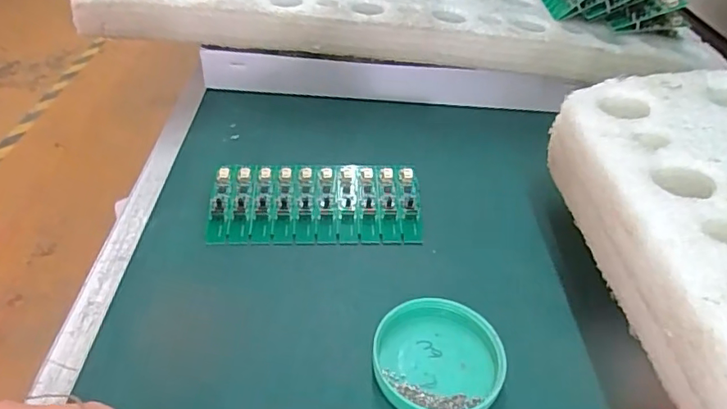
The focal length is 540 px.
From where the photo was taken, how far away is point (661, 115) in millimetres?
289

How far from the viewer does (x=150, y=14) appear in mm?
427

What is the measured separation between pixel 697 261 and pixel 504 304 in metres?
0.124

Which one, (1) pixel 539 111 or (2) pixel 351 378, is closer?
(2) pixel 351 378

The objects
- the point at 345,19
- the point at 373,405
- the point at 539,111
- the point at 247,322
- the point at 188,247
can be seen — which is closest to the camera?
the point at 373,405

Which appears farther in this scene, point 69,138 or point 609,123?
point 69,138

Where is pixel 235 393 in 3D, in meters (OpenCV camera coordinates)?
(-0.062, 0.092, 0.270)

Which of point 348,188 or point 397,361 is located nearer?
point 397,361

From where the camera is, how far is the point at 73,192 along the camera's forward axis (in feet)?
5.197

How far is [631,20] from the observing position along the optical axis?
1.487 ft

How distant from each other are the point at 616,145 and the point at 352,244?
0.167m

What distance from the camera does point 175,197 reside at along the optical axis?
35.6 cm

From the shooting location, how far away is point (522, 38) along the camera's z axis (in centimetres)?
42.6

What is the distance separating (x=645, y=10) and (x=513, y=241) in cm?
25.0

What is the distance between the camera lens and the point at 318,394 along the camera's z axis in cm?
27.0

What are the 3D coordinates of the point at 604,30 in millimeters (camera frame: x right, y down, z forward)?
(210, -152, 462)

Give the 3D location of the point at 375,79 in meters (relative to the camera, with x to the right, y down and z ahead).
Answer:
(0.011, -0.109, 0.466)

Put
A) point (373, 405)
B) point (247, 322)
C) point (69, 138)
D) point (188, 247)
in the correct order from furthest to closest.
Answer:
point (69, 138) → point (188, 247) → point (247, 322) → point (373, 405)

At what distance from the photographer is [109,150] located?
1.693 m

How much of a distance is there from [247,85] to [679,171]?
351mm

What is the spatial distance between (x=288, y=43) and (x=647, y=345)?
0.332 m

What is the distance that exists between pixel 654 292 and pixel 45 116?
2001mm

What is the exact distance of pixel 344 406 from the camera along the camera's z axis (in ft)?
0.873
